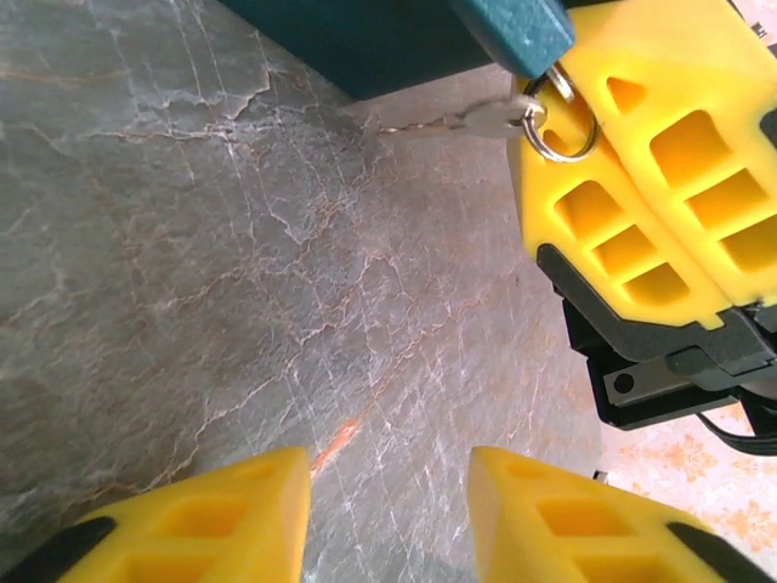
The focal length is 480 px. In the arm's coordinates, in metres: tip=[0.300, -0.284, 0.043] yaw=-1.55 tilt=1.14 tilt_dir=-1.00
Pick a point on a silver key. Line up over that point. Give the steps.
Silver key: pixel (489, 118)
Spot straight below the gripper: (268, 448)
Gap right in the picture ≈ 0.000 m
Gap up in the picture ≈ 0.065 m
Picture right, in the arm's axes = (cos(yaw), sin(yaw)) = (cos(-1.55), sin(-1.55)) = (0.021, -1.000)
Picture up, in the arm's axes = (-sin(yaw), cos(yaw)) = (1.000, 0.021)
Move = gap right * picture right + gap up * picture up = 0.000 * (0.021, -1.000) + 0.065 * (1.000, 0.021) = (0.065, 0.001) m
Goal = tip + move = (0.300, -0.284) + (0.065, 0.001) = (0.365, -0.283) m
Length of the move = sqrt(0.065^2 + 0.001^2) = 0.065 m
Lined up before moving (within 0.02 m)? 0.065 >= 0.02, so no
